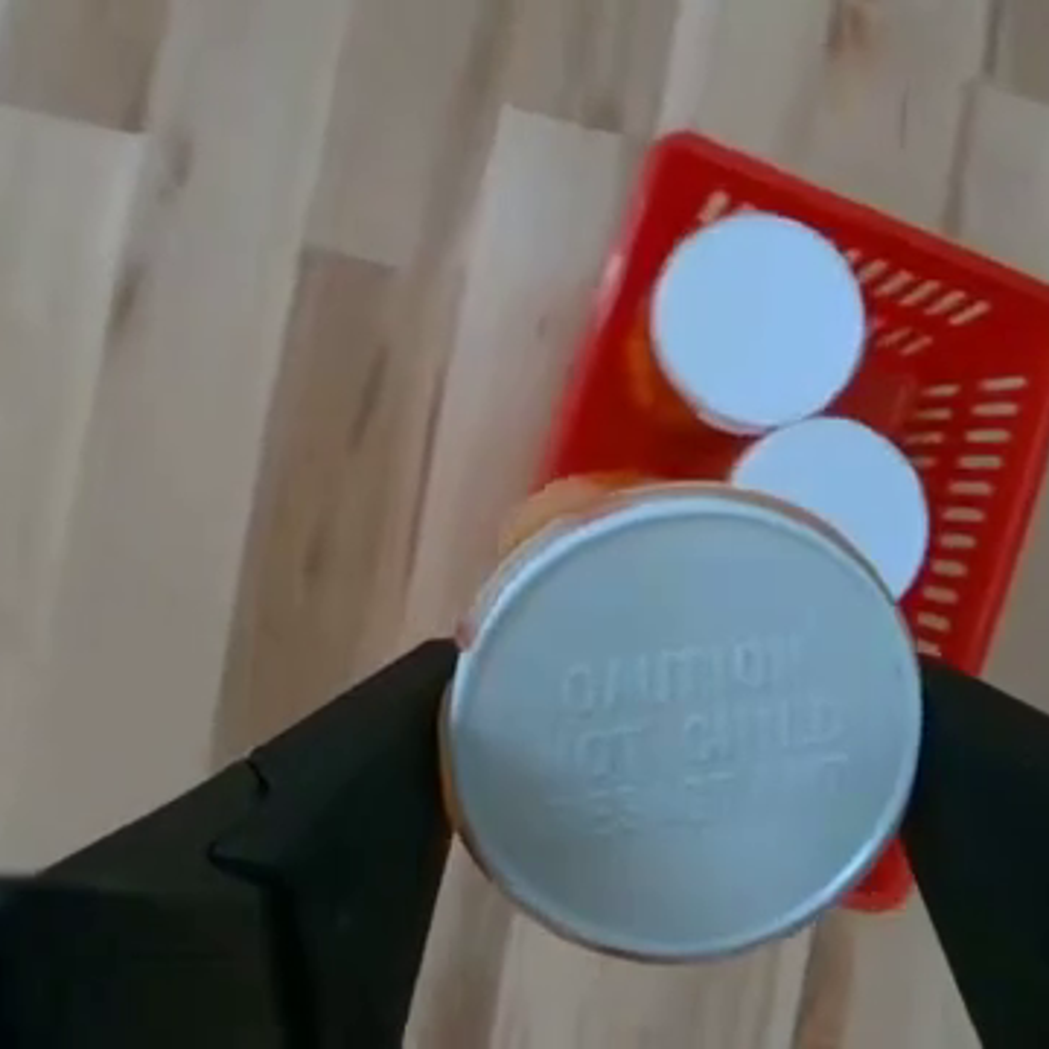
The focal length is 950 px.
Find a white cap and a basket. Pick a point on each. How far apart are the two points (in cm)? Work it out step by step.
White cap: pixel (756, 304), depth ~ 19.7 cm
Basket: pixel (977, 330), depth ~ 23.1 cm
Gap in the image plane ~ 6.0 cm
Depth gap = 23.1 - 19.7 = 3.4 cm
Straight-line distance = sqrt(gap in the image plane**2 + depth gap**2) = sqrt(6.0**2 + 3.4**2) = 6.9 cm
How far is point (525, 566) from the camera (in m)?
0.087
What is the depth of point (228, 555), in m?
0.246
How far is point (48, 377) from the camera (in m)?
0.238
